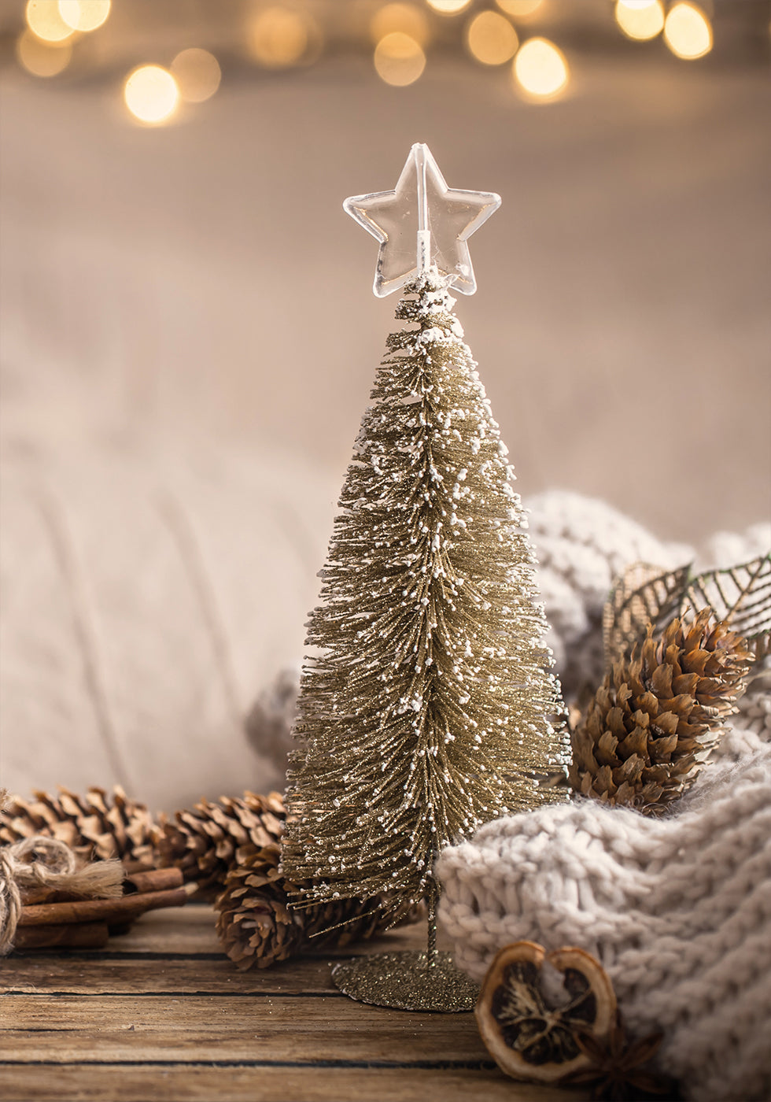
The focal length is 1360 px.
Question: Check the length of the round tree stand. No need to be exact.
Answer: about 4 centimetres

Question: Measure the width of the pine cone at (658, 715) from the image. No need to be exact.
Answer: about 4 centimetres

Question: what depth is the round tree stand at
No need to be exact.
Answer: about 40 centimetres

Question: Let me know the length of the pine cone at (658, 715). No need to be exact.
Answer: about 6 centimetres

